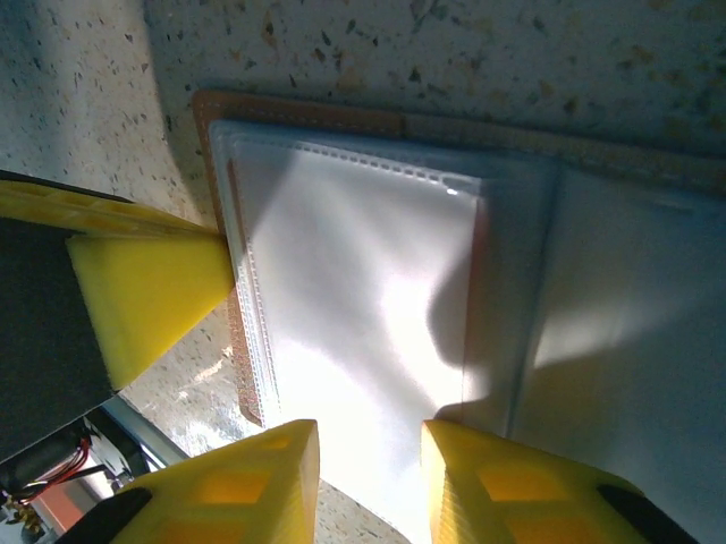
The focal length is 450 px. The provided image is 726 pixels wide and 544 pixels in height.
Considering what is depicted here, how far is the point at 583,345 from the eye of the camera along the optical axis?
0.233 ft

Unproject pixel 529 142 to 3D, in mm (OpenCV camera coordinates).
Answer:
(24, -20, 64)

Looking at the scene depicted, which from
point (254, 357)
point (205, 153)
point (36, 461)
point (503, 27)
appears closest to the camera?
point (503, 27)

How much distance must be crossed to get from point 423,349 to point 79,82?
0.438 feet

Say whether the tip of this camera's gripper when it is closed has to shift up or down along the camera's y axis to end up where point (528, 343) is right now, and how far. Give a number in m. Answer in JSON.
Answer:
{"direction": "up", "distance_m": 0.023}

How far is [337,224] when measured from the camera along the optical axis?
0.087 m

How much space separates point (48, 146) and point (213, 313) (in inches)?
3.99

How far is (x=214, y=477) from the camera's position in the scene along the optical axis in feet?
0.229

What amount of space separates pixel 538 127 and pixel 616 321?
3.1cm

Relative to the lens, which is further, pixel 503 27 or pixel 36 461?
pixel 36 461

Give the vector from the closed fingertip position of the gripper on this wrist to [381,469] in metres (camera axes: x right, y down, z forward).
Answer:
(0.003, 0.018, 0.027)

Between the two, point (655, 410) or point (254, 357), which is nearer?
point (655, 410)

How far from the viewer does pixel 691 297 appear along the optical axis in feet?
0.188

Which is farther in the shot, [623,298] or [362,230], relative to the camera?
[362,230]

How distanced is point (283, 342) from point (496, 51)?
87 mm

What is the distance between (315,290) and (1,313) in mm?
60

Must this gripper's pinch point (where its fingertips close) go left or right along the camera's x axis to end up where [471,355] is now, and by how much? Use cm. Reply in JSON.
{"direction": "right", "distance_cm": 1.8}

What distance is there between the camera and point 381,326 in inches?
3.65

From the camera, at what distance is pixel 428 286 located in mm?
80

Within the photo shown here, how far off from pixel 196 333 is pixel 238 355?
2.8cm

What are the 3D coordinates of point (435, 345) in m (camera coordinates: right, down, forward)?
(0.014, 0.013, 0.086)

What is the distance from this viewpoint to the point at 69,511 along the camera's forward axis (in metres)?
0.572

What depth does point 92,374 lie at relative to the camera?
0.303 feet

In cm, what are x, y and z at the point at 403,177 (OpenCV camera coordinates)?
(0.6, -1.6, 7.3)

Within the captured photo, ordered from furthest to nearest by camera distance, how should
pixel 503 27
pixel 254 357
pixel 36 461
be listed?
pixel 36 461
pixel 254 357
pixel 503 27

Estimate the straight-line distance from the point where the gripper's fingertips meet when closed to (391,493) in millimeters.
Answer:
41

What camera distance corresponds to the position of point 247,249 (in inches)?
4.35
